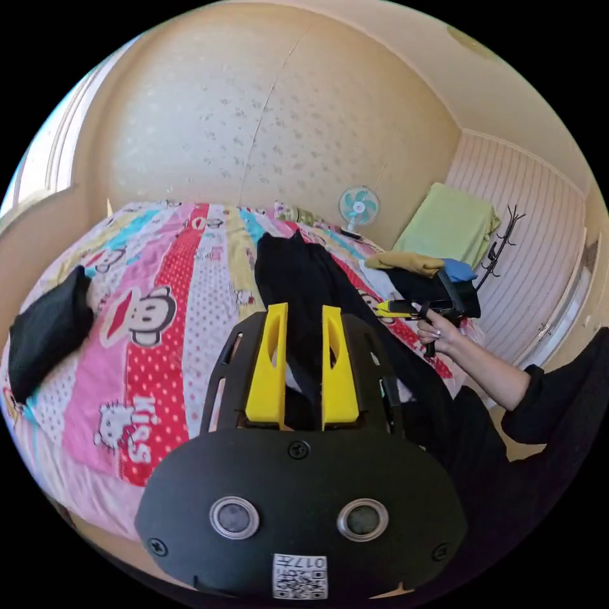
Depth of the spot at 263,255 from the viewer? approx. 560 mm
Identify whichever of the spot at 269,229 and the spot at 345,207 lies farther from the camera. the spot at 345,207
The spot at 170,373 and the spot at 196,325: which of them is farther from the lens? the spot at 196,325
Estimate depth: the spot at 249,188. approx. 1137 mm
Find the real distance, not the image one, between the spot at 398,245 and the spot at 249,188. approx. 1879 mm
what depth is the spot at 398,245 at approx. 2066 mm
